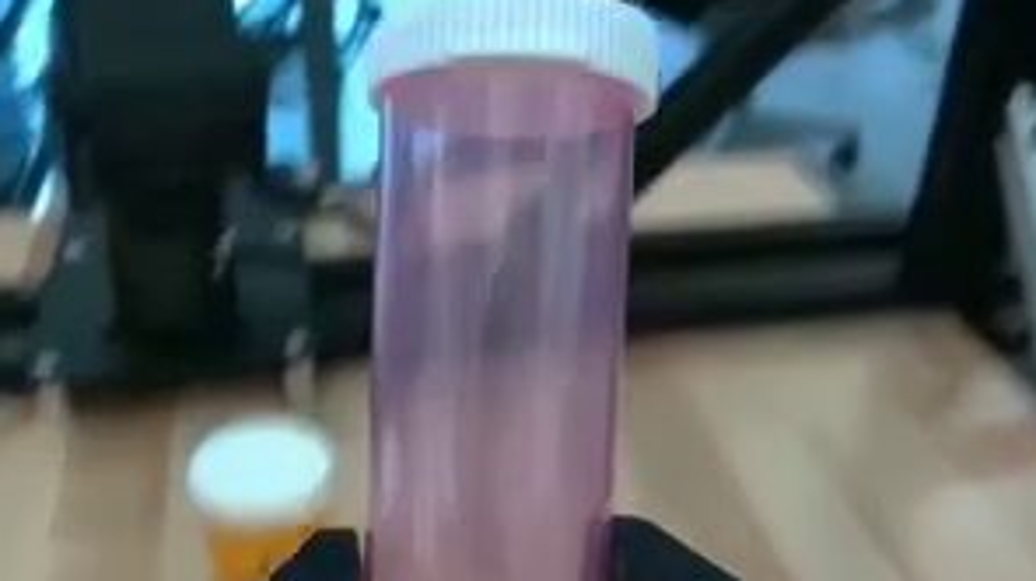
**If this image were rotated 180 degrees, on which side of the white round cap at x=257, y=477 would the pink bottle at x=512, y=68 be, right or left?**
left

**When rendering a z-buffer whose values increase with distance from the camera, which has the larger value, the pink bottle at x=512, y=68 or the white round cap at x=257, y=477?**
the white round cap

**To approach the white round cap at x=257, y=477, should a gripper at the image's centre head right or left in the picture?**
left

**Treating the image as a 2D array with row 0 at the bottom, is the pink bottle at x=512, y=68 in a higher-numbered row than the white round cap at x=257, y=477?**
yes

